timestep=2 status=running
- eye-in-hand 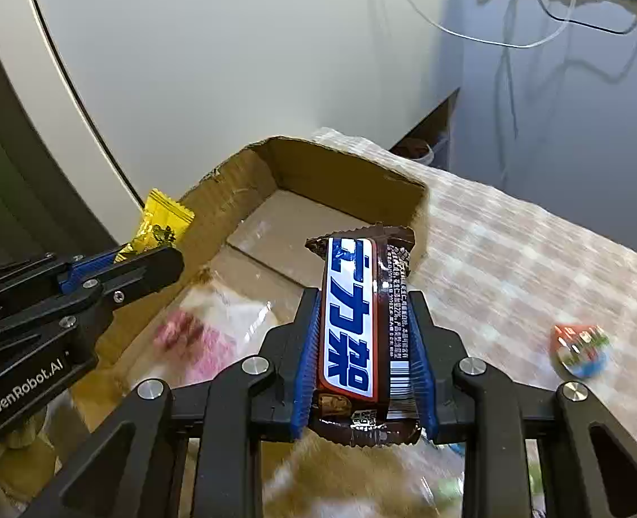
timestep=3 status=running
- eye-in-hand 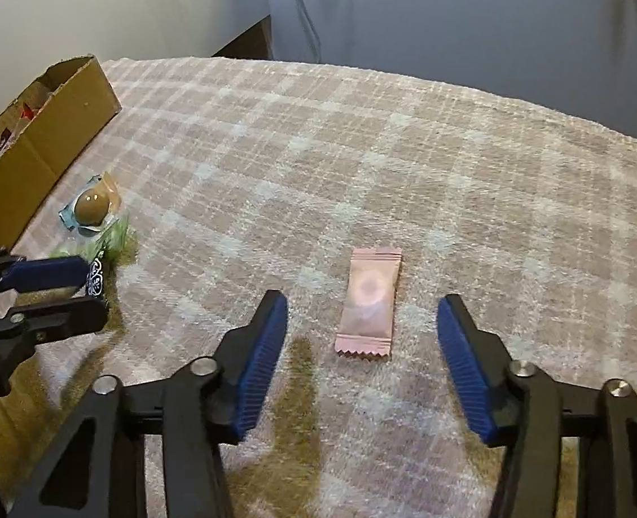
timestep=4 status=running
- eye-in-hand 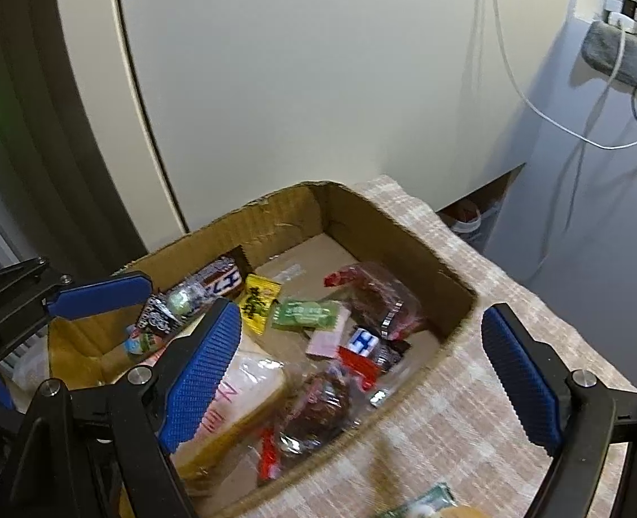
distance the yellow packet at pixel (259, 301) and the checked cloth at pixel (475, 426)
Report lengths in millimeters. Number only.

180

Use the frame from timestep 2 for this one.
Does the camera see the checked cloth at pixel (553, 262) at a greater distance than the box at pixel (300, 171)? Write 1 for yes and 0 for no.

0

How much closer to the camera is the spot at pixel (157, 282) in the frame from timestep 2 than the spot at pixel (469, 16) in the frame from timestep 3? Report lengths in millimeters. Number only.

301

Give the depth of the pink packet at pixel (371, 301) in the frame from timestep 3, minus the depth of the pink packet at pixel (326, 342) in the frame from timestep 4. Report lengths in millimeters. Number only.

-96

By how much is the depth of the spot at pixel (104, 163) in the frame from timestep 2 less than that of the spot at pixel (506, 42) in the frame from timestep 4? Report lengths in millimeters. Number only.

103

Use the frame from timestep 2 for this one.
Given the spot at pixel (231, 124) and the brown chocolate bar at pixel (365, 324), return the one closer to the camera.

brown chocolate bar at pixel (365, 324)

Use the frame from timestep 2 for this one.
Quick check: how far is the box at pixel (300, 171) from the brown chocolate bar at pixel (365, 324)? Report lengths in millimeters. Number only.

217

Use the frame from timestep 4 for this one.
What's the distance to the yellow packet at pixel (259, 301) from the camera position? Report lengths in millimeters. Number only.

262

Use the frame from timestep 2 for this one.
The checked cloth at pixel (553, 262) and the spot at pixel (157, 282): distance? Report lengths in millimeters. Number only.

261

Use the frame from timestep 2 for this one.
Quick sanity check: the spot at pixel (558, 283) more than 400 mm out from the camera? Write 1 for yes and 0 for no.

0

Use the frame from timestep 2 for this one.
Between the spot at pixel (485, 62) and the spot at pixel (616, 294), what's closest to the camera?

spot at pixel (616, 294)

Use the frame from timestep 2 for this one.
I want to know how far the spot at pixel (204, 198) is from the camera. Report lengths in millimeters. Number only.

275

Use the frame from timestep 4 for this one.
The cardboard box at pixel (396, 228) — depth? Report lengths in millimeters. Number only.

239

